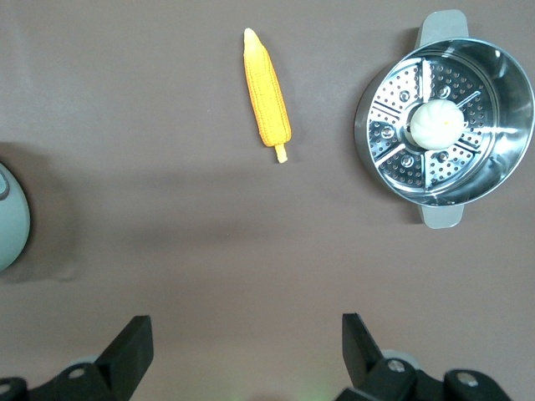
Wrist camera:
What distance lies between the yellow corn at (262, 83) and the tips of the gripper, in centimetres? Answer in a sentence.
Answer:
From the fingertips, the distance to the yellow corn at (262, 83) comes to 39.8 cm.
